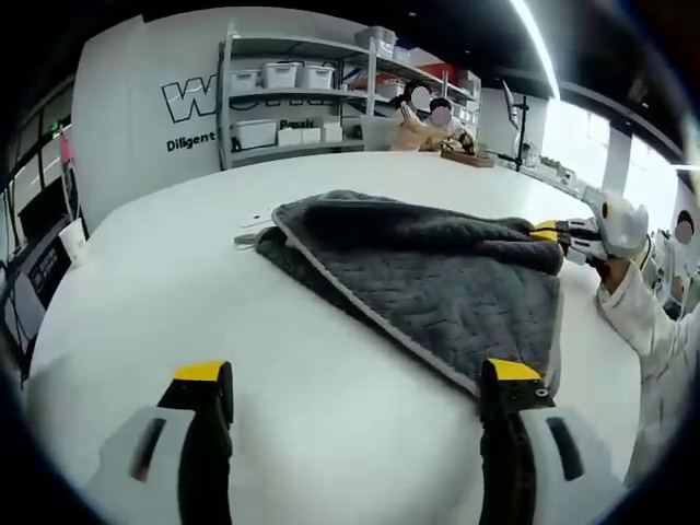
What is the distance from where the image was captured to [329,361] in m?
0.149

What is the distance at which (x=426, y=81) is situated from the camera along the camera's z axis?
2.712 meters

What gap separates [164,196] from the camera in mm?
521

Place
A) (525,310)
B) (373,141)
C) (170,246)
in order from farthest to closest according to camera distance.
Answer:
(373,141), (170,246), (525,310)

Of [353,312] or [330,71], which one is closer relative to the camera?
[353,312]

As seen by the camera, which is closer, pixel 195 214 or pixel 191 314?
pixel 191 314

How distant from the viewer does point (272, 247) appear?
0.846 feet

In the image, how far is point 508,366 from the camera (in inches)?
3.47

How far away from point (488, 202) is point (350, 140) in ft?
7.591

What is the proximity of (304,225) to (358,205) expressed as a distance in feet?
0.193

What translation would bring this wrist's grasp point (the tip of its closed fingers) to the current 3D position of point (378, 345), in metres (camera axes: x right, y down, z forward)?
(0.021, 0.010, 0.038)

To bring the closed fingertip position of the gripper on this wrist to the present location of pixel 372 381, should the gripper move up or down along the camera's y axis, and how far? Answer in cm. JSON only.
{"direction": "down", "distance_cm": 2.7}

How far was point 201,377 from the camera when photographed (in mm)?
78

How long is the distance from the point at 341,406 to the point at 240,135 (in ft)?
7.438

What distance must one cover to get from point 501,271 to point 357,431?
0.195 meters

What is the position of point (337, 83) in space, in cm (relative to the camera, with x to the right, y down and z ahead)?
(-21.7, -229.3, 230.8)

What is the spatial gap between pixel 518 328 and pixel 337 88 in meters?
3.175

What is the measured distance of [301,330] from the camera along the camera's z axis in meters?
0.170

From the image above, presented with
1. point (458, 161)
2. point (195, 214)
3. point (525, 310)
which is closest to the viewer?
point (525, 310)

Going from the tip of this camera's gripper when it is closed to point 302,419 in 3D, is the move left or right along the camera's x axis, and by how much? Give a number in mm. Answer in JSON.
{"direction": "left", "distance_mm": 28}

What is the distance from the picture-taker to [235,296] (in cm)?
19.6

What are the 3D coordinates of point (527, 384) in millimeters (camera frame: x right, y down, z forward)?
(78, 54, 71)

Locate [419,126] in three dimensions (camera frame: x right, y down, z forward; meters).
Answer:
(0.456, -0.956, 1.374)

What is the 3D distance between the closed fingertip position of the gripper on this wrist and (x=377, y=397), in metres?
0.038

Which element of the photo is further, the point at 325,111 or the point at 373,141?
the point at 325,111

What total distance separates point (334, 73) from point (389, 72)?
0.913m

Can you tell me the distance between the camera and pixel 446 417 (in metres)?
0.112
